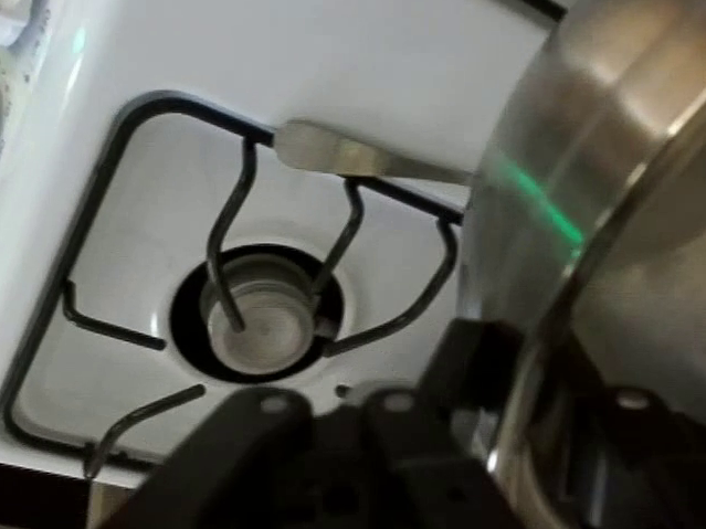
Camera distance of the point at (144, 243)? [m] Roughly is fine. 0.41 metres.
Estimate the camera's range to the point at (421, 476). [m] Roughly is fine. 0.10 metres.
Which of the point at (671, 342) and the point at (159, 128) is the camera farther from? The point at (159, 128).
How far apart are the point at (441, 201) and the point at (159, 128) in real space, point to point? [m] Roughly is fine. 0.15 metres.
